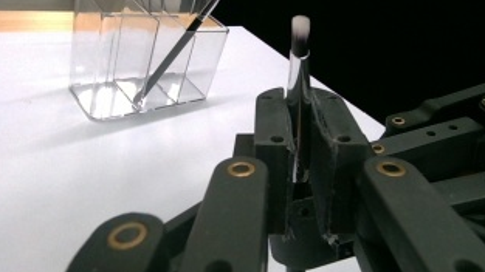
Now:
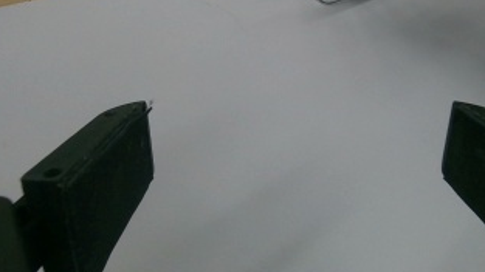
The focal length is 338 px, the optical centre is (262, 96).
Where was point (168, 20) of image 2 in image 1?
out of view
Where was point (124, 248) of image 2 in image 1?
out of view
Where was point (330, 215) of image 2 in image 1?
out of view
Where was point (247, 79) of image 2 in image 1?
out of view
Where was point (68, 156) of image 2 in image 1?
on the gripper
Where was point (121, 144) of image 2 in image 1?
on the gripper
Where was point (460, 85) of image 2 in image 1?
hidden
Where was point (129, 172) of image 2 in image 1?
on the gripper
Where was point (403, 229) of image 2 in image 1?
out of view
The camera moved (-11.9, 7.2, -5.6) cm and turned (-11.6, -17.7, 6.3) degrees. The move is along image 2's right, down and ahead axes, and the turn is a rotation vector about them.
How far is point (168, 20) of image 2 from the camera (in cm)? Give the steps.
In image 1: out of view, so can't triangulate
Estimated depth ≈ 32.9 cm
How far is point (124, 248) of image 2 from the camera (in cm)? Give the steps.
In image 1: out of view, so can't triangulate
Estimated depth ≈ 17.5 cm
